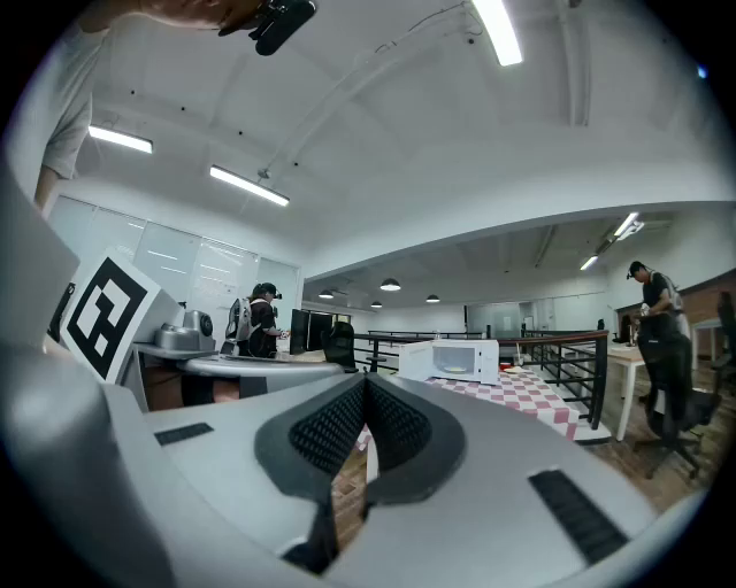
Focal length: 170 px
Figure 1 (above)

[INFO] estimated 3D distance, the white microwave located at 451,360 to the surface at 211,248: 3.92 m
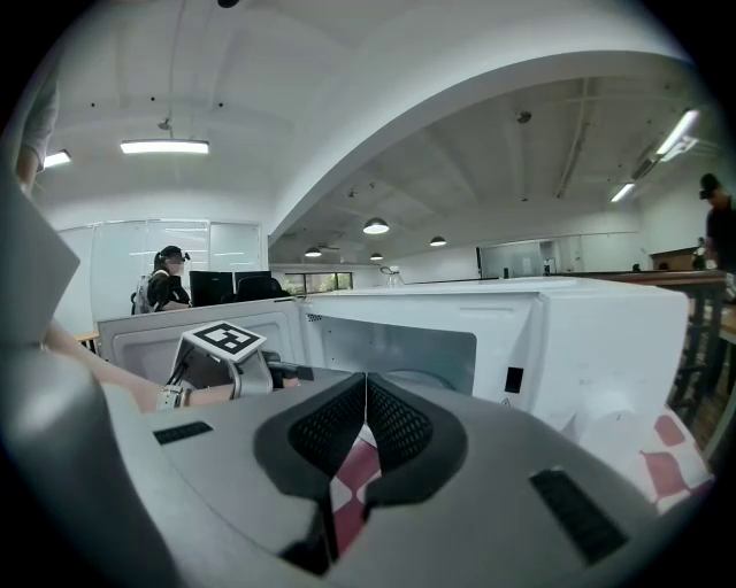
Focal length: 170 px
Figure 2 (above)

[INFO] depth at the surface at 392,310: 0.18 m
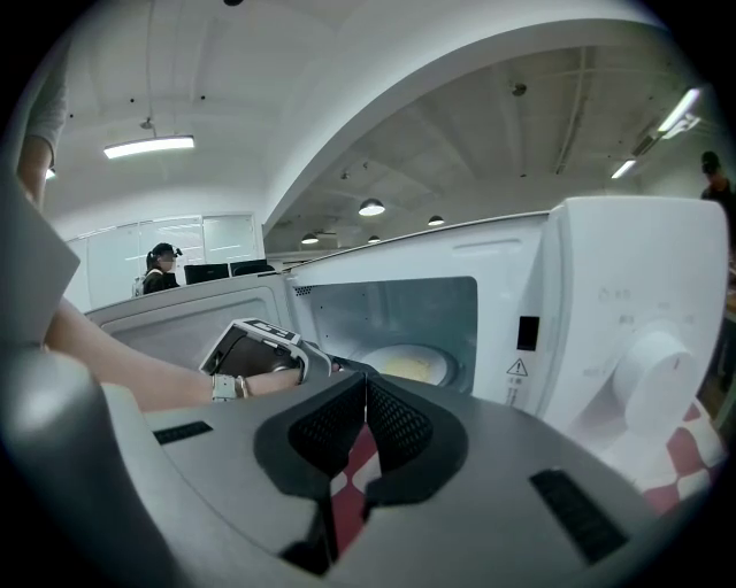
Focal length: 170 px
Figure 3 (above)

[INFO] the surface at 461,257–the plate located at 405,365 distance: 0.23 m
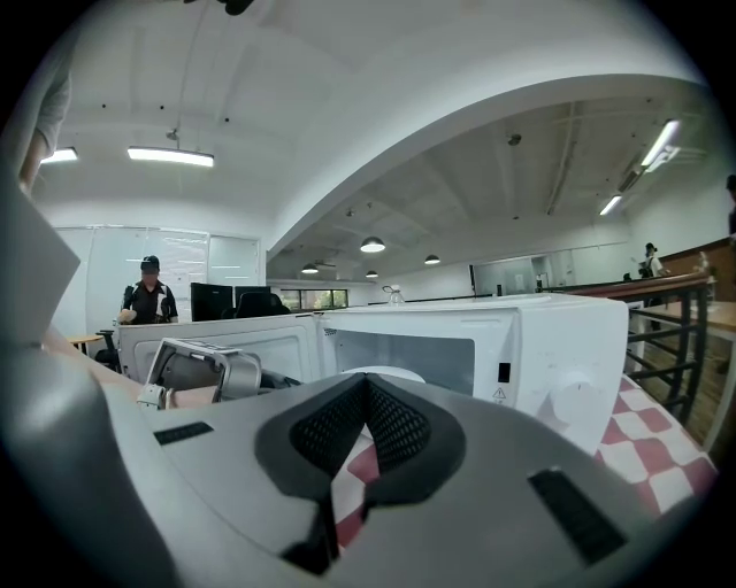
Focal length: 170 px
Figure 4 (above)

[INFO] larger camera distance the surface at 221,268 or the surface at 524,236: the surface at 524,236
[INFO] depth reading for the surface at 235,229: 2.61 m
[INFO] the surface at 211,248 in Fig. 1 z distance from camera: 2.46 m
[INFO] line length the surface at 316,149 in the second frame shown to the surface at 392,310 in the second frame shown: 2.35 m
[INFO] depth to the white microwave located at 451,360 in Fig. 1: 1.09 m
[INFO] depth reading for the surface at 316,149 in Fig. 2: 1.67 m
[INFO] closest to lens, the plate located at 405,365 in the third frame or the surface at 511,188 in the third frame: the plate located at 405,365 in the third frame
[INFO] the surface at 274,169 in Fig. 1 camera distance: 2.53 m
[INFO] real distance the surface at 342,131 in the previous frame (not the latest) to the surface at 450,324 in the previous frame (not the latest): 1.60 m
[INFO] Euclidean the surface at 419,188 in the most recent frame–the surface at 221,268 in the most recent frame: 4.16 m
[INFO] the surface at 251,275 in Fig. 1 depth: 2.98 m
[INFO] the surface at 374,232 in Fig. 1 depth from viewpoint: 2.75 m
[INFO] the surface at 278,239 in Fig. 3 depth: 4.98 m
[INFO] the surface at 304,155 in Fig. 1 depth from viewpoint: 2.38 m
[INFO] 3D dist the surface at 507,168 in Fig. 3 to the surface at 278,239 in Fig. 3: 6.72 m
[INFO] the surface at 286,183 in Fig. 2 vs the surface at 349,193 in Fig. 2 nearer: the surface at 286,183 in Fig. 2
